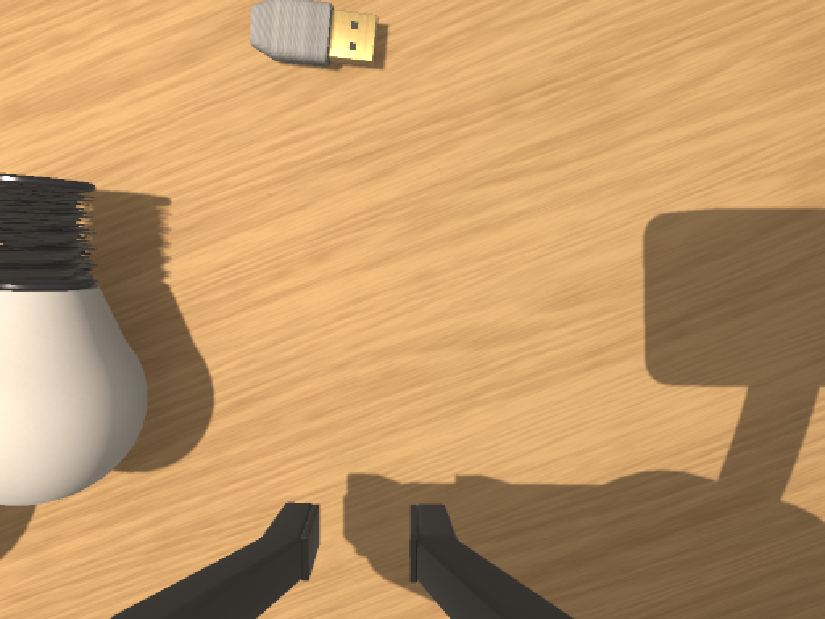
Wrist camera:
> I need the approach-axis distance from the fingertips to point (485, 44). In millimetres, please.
28 millimetres
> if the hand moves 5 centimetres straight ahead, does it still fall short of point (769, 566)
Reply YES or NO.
NO
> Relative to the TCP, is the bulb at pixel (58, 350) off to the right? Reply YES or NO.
NO
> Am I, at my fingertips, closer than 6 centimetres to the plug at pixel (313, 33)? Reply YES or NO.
NO
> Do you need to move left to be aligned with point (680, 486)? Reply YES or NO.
NO
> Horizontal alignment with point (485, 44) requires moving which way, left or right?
right
